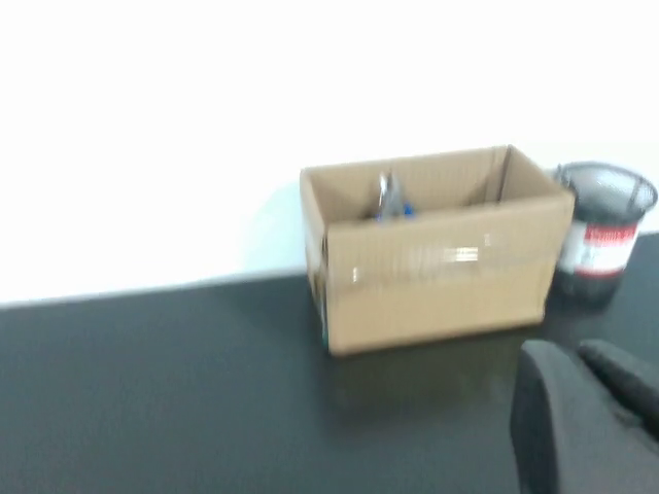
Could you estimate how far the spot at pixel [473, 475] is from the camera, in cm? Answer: ~41.6 cm
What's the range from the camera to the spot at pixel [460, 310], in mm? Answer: ~504 mm
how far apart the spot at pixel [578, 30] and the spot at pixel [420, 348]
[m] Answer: ~0.293 m
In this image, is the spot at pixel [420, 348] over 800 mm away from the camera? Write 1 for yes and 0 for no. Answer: 0
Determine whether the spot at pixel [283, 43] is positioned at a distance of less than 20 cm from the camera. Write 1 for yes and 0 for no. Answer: 0
